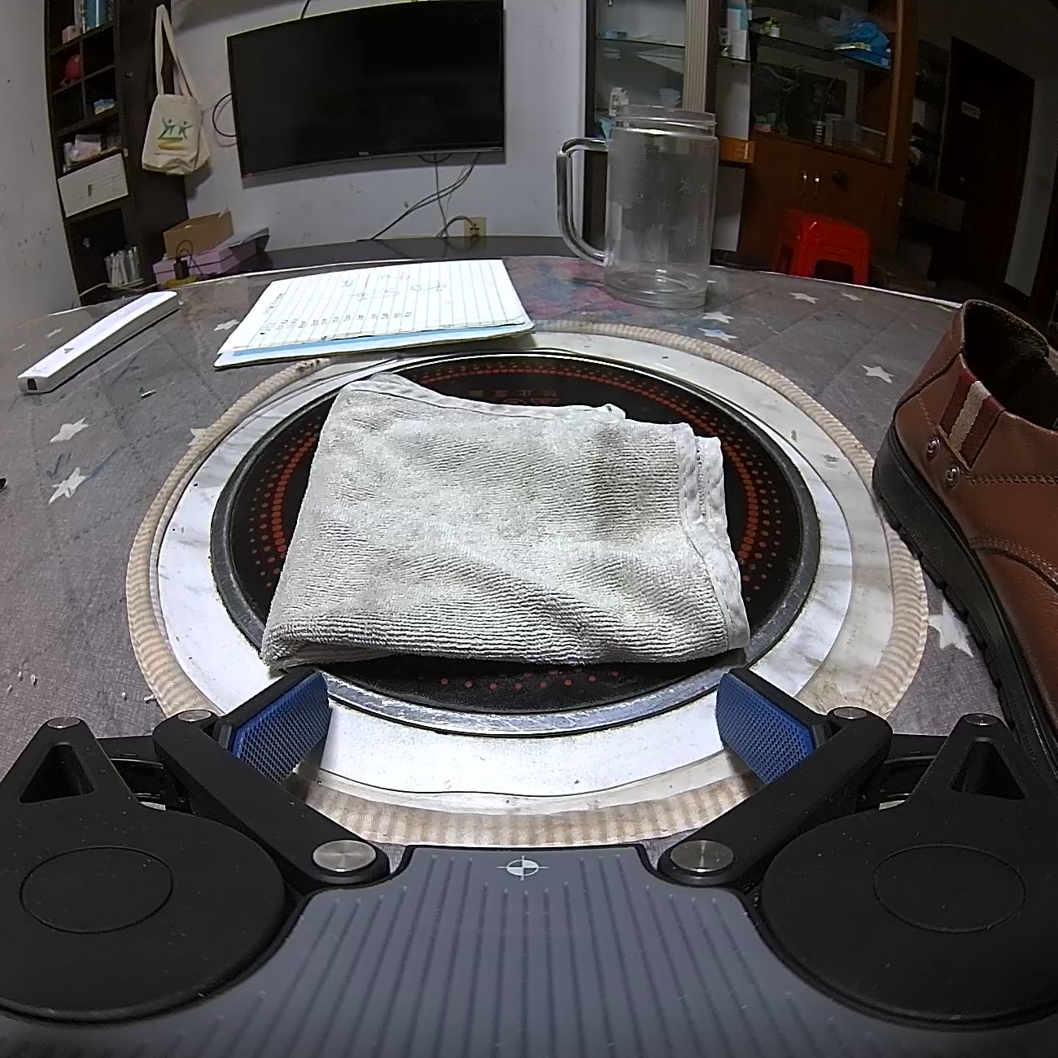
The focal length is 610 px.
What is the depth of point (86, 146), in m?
1.470
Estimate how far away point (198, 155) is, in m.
1.744
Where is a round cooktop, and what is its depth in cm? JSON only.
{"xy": [767, 501], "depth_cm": 21.8}
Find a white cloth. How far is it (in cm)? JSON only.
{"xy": [455, 526], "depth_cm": 18.9}
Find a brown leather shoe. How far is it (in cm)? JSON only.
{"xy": [1038, 509], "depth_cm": 12.3}
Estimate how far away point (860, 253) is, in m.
1.755
